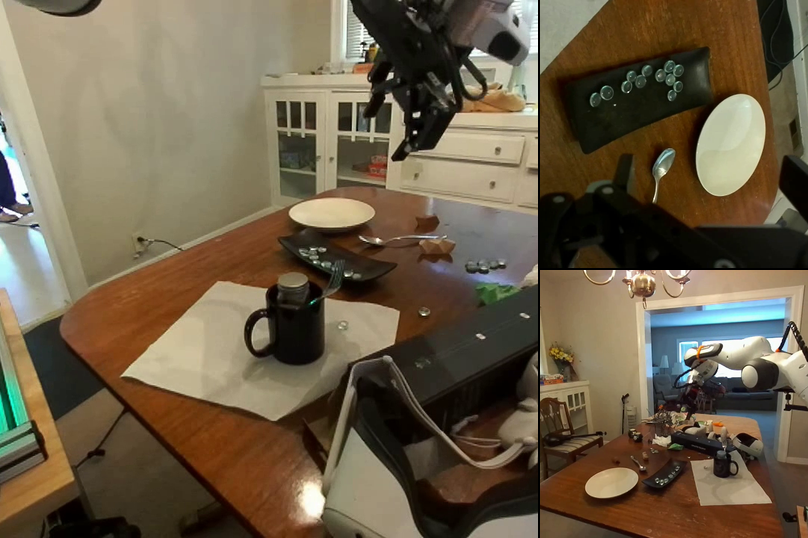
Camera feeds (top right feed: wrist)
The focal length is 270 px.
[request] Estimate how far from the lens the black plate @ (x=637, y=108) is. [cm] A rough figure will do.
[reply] approximately 43cm
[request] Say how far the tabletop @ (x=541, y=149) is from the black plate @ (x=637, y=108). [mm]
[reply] approximately 155mm
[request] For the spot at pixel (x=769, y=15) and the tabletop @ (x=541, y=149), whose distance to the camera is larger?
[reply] the spot at pixel (x=769, y=15)
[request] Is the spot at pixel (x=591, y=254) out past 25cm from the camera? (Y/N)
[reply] Y
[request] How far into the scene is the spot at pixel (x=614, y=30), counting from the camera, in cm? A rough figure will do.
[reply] approximately 39cm
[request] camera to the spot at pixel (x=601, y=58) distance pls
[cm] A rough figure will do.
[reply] approximately 38cm
